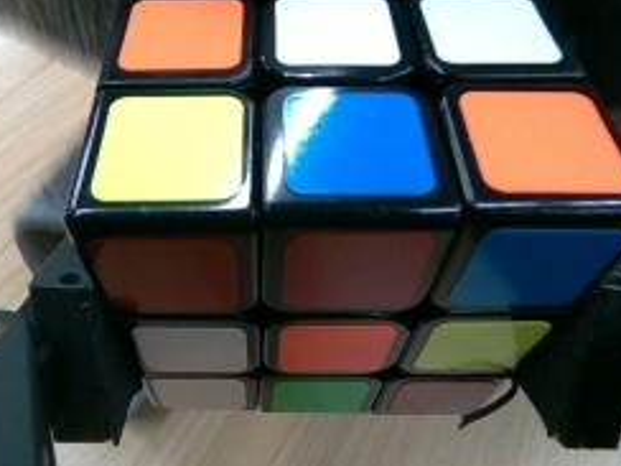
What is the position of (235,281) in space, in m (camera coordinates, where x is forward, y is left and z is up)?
(0.070, 0.010, -0.006)

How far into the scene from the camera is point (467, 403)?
0.342 ft

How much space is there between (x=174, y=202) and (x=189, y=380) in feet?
0.145

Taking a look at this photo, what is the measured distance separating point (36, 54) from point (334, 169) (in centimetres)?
32.4

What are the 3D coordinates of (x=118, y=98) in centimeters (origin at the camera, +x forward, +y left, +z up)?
(6.8, 2.4, 1.7)

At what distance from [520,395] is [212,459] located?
0.356 feet

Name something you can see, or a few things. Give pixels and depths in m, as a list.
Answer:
- puzzle cube (352, 169): 0.064 m

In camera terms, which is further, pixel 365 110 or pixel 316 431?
pixel 316 431

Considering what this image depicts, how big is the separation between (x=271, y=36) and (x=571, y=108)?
0.040m

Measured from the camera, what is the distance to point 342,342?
85 mm

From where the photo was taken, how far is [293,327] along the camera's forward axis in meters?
0.080

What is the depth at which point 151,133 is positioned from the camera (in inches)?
2.57

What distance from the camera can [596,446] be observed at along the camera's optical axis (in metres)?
0.087

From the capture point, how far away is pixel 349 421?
18.6cm

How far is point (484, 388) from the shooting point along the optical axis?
0.100 meters

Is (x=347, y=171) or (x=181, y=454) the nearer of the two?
(x=347, y=171)

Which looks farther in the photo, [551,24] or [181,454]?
[181,454]

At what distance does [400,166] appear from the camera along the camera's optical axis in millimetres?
65
